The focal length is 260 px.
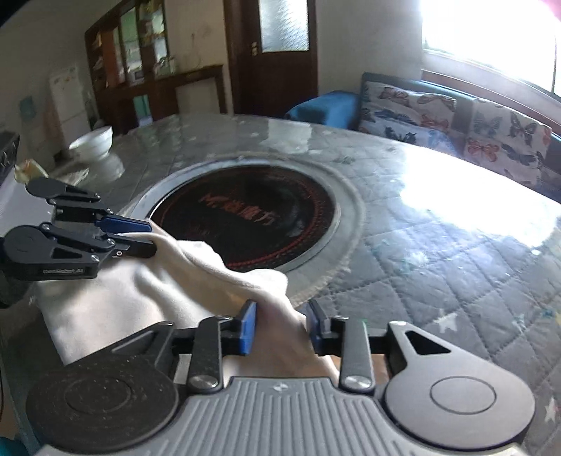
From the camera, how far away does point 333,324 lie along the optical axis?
96 millimetres

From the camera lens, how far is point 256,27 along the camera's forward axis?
1.817 metres

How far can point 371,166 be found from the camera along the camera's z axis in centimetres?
37.8

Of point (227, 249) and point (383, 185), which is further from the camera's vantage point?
point (383, 185)

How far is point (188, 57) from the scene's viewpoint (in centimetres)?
203.2

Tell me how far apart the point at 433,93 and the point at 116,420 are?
1.877m

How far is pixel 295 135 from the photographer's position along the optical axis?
488mm

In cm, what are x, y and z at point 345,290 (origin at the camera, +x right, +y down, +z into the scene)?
(5.4, 4.0, 21.1)

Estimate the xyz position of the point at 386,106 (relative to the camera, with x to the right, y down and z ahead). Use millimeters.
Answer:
(649, -836, 1348)

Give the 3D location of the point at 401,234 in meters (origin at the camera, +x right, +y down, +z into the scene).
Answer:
(0.129, -0.009, 0.258)

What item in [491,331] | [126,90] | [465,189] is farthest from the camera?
[126,90]

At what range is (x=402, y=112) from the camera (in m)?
1.315

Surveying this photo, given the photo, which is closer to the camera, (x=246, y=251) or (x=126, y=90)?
(x=246, y=251)

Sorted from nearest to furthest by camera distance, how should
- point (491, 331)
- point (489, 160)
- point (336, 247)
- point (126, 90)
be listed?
point (491, 331) < point (336, 247) < point (489, 160) < point (126, 90)

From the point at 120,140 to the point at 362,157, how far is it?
0.660 meters

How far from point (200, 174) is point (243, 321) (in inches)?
13.30

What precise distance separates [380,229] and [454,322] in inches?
5.10

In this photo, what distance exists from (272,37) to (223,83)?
0.658 m

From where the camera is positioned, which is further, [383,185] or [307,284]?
[383,185]

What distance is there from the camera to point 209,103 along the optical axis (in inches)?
88.54

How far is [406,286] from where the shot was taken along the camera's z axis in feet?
0.678

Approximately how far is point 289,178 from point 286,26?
7.695ft

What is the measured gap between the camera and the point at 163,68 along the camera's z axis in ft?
6.378
